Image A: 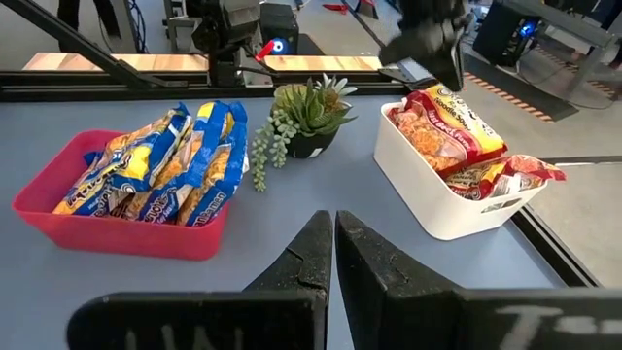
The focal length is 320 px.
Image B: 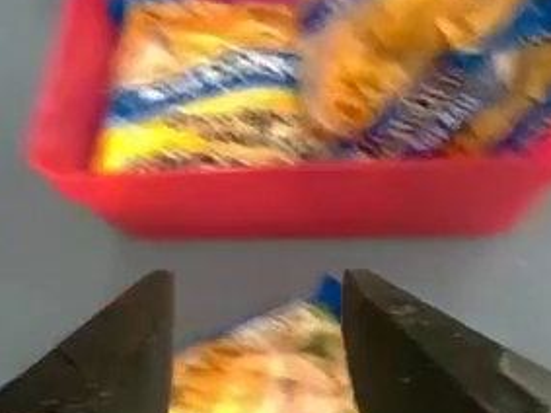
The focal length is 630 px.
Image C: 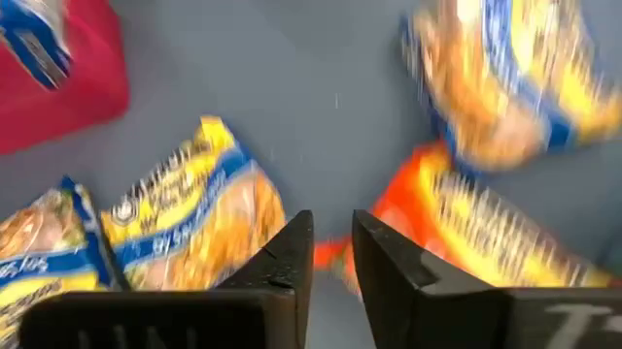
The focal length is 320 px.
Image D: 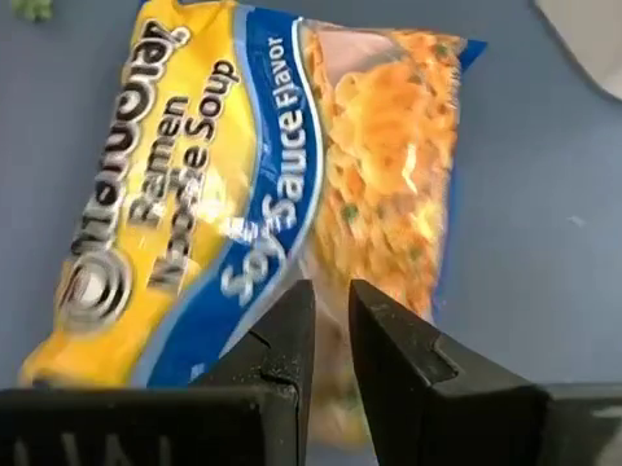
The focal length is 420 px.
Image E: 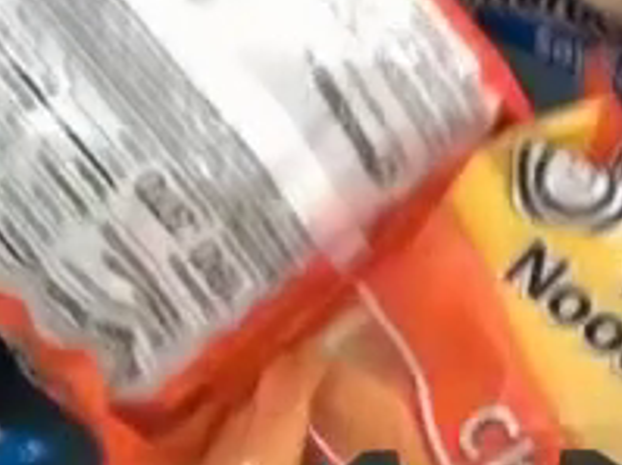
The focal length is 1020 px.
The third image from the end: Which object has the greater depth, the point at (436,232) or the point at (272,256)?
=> point at (436,232)
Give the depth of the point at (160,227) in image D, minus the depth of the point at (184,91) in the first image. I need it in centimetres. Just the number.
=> -42.7
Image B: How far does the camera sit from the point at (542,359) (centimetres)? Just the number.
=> 22.5
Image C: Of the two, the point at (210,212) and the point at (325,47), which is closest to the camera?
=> point at (210,212)
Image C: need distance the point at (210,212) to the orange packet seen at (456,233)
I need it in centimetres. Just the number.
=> 15.8
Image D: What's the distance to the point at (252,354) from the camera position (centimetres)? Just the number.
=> 6.7
